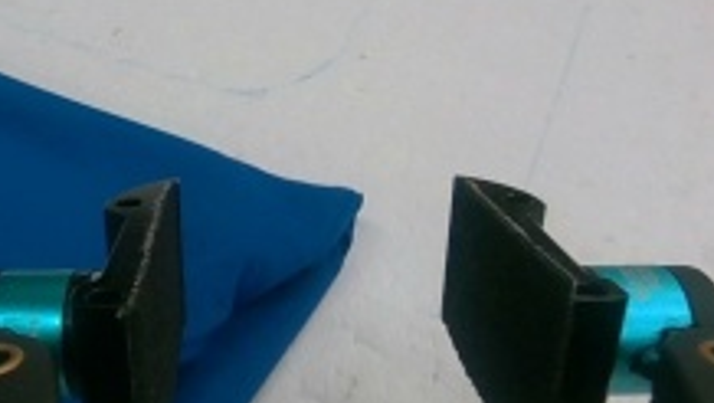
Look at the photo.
### Quick one: how much further out is the surface at x=460, y=1 than the surface at x=50, y=119 in cm? A rough figure will do. Just the number.
7

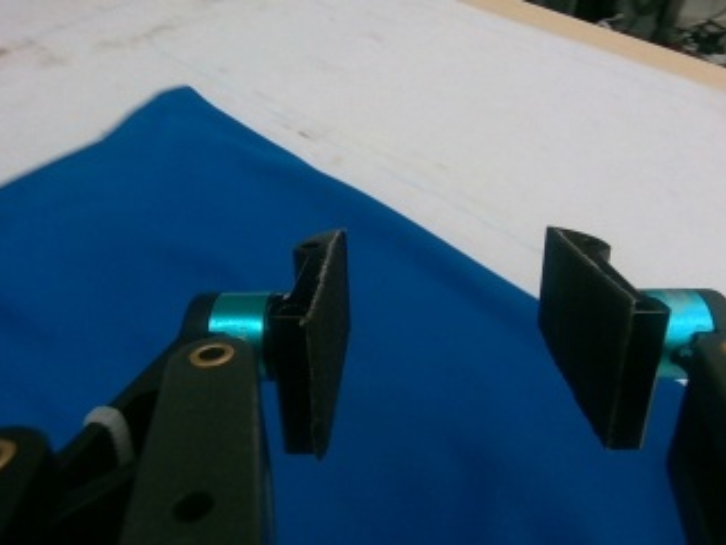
### Quick one: how much further out is the surface at x=159, y=71 than the surface at x=534, y=328 in cm? A rough figure will do. Just the number.
15

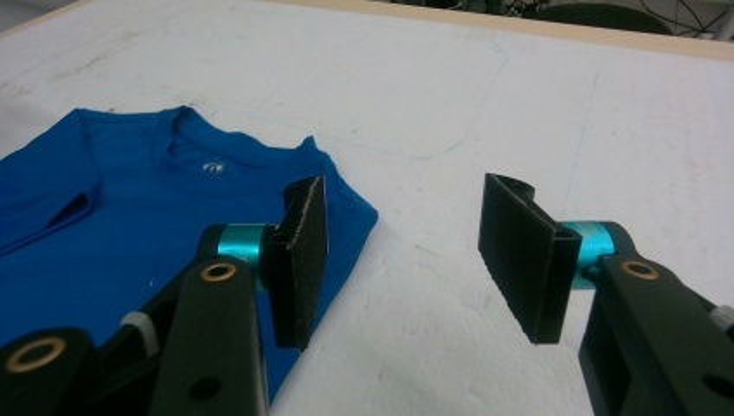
### Quick one: how much further out is the surface at x=314, y=87 than the surface at x=331, y=331 in cm? A rough figure will do. Just the number.
15

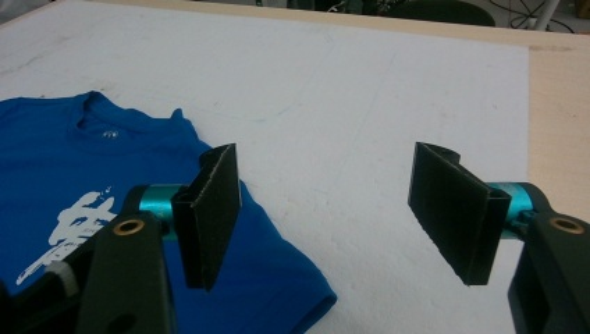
### Quick one: how much further out is the surface at x=259, y=266 than the surface at x=503, y=223 in cm? A rough figure will do. Just the number.
11

